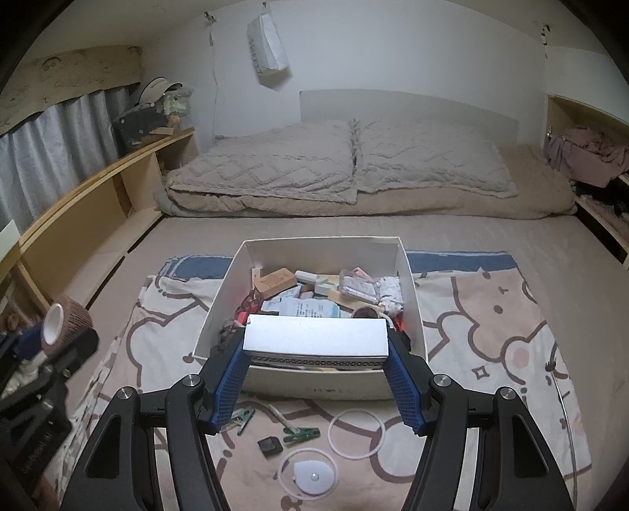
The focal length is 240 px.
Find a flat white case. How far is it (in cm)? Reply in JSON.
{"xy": [315, 338], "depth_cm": 10.0}
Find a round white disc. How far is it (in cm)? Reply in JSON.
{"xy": [311, 476], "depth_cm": 22.5}
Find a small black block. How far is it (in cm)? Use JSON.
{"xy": [270, 446], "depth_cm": 25.3}
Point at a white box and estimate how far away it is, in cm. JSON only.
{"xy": [315, 377], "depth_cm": 26.4}
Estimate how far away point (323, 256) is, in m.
0.47
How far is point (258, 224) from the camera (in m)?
0.77
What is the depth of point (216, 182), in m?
0.77
